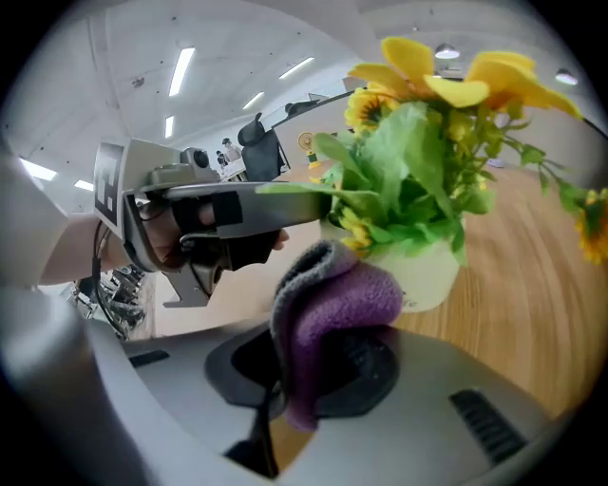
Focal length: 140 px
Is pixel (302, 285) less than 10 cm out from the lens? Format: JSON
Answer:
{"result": true}
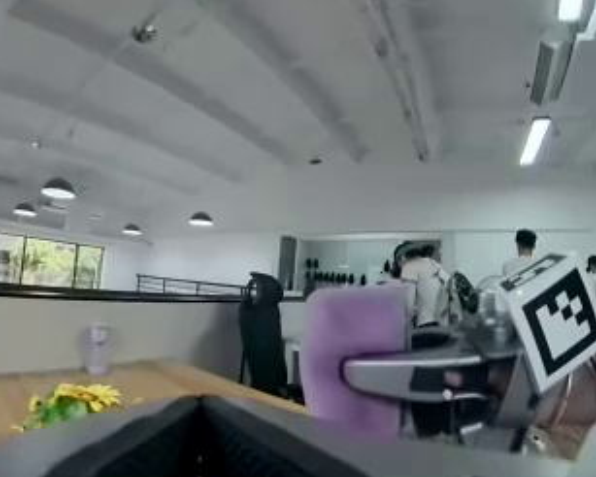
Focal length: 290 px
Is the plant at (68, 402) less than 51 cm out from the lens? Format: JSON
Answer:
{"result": true}
